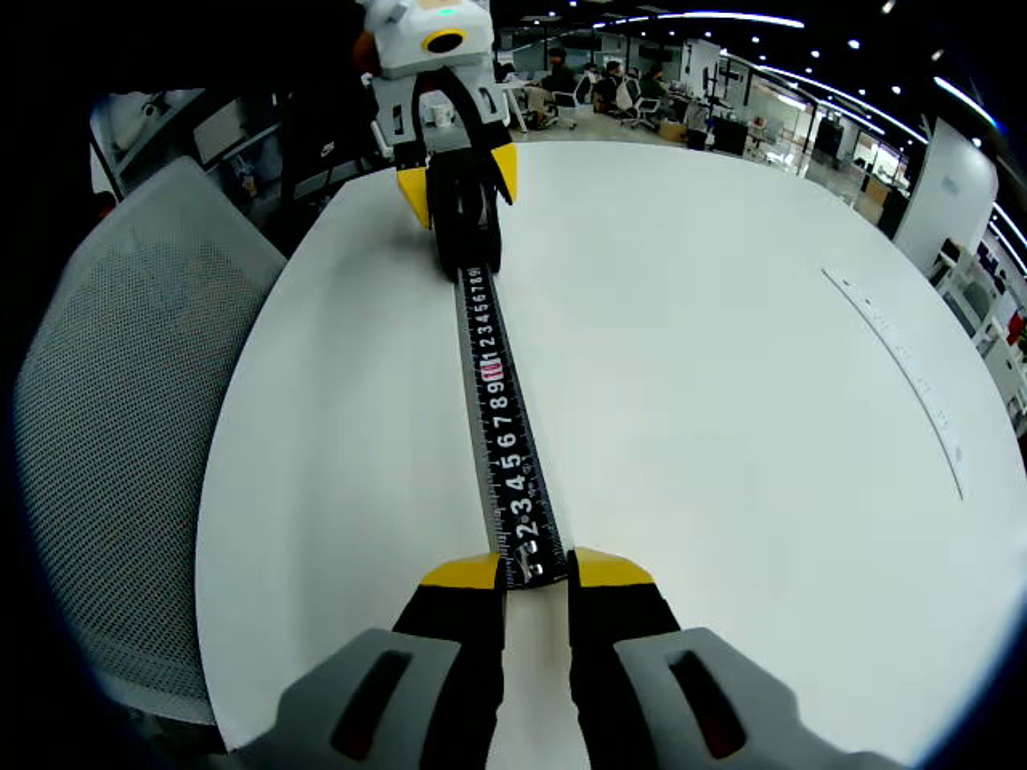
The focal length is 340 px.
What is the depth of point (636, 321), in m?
0.203
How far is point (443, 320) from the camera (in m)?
0.210
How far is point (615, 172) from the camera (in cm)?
37.7
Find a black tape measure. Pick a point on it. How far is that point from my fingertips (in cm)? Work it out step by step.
Where the fingertips would meet: at (535, 549), depth ≈ 12.5 cm
Black tape measure: at (515, 498), depth ≈ 13.1 cm
Ahead = object depth - fingertip depth = 13.1 - 12.5 = 0.6 cm
Right of the fingertips ≈ -0.8 cm
Down from the fingertips ≈ -2.0 cm
Straight-line distance = √(ahead² + right² + down²) = √(0.6² + (-0.8)² + (-2.0)²) = 2.2 cm
